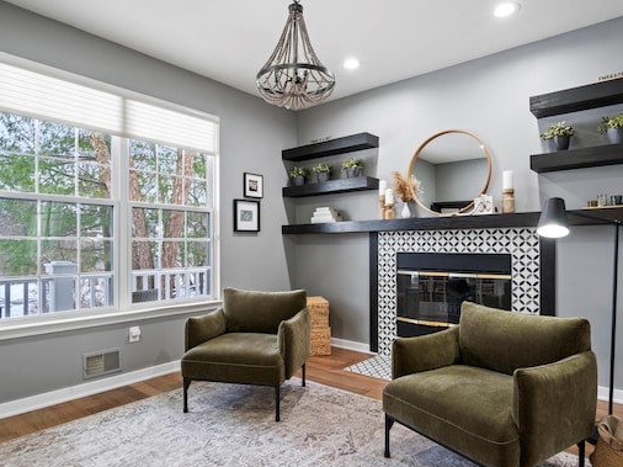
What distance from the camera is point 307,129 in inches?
193

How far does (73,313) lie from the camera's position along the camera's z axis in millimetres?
3118

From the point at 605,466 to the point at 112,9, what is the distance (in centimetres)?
392

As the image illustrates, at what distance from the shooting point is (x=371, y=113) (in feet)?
14.2

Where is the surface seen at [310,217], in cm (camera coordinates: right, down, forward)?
(0, -18, 479)

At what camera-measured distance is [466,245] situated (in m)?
3.60

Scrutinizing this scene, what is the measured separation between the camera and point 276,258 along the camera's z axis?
4.70 metres

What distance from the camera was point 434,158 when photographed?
383 cm

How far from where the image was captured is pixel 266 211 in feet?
15.1

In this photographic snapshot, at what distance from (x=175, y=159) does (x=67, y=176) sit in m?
0.95

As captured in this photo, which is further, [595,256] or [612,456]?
[595,256]

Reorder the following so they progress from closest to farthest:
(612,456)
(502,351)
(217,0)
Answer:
1. (612,456)
2. (502,351)
3. (217,0)

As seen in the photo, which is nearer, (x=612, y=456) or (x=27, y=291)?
(x=612, y=456)

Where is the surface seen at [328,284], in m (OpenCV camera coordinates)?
(0.19, 0.58, 4.61)

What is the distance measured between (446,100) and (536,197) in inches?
48.2

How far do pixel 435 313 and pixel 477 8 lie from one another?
252 centimetres

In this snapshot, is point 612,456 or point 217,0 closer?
point 612,456

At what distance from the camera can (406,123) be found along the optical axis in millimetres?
4038

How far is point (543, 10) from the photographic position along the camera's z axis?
2.83 meters

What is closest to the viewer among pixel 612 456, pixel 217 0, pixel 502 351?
pixel 612 456

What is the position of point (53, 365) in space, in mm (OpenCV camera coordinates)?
(-1865, 958, 2958)

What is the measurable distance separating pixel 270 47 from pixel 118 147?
150cm

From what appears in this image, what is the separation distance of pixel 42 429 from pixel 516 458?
2.68m
